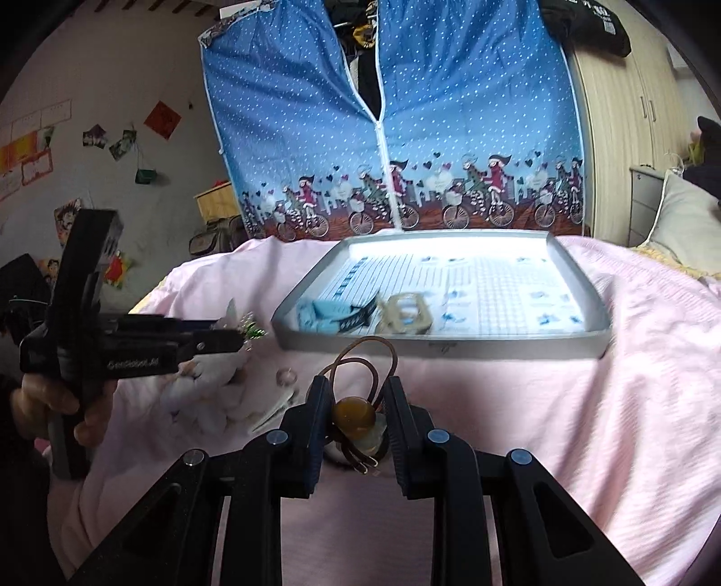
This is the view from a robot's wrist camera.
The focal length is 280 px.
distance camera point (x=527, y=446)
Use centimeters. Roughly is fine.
It's 15 cm away.
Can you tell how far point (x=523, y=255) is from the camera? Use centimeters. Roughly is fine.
Depth: 36 cm.
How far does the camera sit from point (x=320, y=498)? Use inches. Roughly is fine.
It's 6 in away.
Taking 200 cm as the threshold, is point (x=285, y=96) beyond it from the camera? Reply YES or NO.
NO.
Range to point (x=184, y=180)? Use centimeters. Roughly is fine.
191 cm, roughly.
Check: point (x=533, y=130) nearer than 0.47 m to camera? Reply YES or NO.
NO.
